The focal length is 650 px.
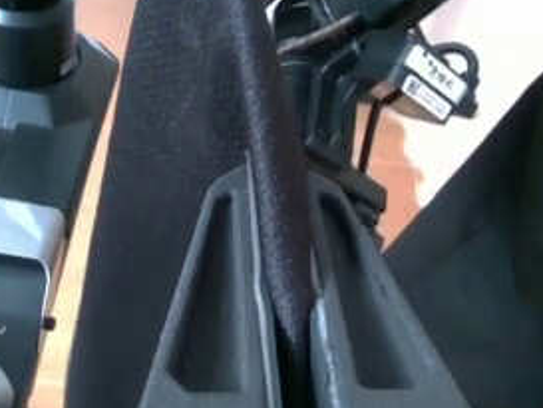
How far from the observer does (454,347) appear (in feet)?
2.197

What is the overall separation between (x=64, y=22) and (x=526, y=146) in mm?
411

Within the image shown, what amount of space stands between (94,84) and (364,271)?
504 mm

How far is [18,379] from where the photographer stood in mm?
407

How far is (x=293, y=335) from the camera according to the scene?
97mm

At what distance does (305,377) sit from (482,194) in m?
0.563

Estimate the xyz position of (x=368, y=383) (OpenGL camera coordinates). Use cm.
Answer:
(1.3, -2.5, -9.0)

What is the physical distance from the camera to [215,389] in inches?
3.48

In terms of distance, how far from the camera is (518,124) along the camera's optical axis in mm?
579

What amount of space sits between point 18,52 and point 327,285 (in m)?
0.479

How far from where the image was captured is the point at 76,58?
55.8cm

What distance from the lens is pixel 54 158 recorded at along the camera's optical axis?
0.506 metres

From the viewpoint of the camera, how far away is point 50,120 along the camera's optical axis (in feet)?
1.724

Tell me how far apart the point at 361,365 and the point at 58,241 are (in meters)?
0.407

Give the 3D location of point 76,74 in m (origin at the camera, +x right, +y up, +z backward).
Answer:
(-0.172, 0.114, -0.556)

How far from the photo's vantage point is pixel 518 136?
22.97 inches

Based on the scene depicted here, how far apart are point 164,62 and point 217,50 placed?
0.022 meters

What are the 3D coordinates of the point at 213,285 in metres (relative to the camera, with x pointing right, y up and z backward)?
(-0.009, -0.013, -0.103)
